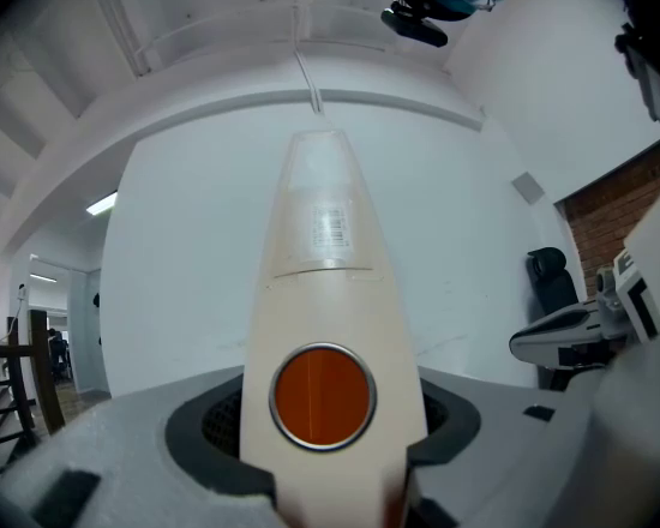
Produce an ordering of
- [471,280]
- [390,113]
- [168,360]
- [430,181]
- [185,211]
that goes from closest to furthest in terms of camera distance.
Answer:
[168,360] < [185,211] < [471,280] < [430,181] < [390,113]

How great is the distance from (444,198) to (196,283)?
1015 mm

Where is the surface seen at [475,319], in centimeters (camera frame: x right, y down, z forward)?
(57.2, 21.1, 58.1)

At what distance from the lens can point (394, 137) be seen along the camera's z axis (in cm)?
77.1

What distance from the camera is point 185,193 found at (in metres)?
0.563

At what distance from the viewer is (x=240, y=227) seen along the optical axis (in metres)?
0.557

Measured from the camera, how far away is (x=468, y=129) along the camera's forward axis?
954 mm

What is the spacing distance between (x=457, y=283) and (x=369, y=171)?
561 millimetres

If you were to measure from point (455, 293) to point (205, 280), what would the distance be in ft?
2.842

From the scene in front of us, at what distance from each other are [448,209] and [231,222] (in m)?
0.856

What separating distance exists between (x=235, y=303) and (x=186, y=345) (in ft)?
0.709

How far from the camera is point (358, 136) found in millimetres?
735

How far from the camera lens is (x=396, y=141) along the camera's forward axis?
0.765 metres

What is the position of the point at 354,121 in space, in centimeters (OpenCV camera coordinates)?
(12.1, -69.7, 76.4)

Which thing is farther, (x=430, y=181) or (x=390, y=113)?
(x=390, y=113)

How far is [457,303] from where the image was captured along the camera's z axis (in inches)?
23.18

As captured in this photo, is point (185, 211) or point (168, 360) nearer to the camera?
point (168, 360)

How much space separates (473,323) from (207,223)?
3.419 ft

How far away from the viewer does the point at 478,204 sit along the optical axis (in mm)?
741

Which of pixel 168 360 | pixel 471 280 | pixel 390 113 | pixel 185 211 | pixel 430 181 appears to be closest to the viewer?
pixel 168 360

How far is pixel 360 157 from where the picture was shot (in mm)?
699

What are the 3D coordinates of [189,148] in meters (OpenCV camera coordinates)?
(-0.630, -0.535, 0.621)

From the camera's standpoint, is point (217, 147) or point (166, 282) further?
point (217, 147)
